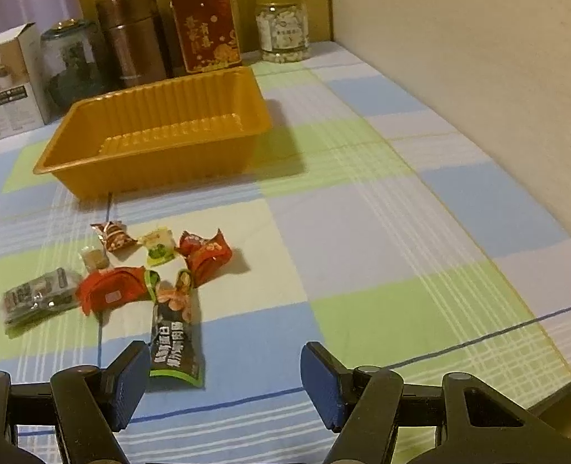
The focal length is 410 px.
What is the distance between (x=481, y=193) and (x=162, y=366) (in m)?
0.367

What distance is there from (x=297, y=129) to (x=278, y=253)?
0.771 ft

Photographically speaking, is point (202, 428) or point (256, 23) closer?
point (202, 428)

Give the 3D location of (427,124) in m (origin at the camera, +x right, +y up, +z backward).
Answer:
(0.200, 0.149, -0.543)

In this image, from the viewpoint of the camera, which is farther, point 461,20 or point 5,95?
point 5,95

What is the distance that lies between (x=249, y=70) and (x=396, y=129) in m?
0.218

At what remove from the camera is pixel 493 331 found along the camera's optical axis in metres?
0.292

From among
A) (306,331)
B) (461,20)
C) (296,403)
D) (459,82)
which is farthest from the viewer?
(459,82)

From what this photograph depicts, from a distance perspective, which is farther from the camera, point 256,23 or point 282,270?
point 256,23

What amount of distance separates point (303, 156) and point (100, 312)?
29.0 centimetres

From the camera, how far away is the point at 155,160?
428 millimetres

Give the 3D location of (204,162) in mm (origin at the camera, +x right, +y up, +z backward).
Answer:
(-87, 77, -445)

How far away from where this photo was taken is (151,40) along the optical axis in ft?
2.158

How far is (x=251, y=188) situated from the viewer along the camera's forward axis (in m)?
0.449

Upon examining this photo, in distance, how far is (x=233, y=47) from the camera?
28.06 inches

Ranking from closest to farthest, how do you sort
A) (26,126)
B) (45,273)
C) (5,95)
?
(45,273) → (5,95) → (26,126)

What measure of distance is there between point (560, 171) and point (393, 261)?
0.221 meters

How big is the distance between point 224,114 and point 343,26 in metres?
0.387

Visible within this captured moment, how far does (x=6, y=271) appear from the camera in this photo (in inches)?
14.56

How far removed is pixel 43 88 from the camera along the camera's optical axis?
0.635 m

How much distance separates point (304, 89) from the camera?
2.133ft

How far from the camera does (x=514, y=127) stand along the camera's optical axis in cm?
42.6

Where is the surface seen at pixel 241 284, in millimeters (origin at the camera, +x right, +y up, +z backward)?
(-36, -44, -346)
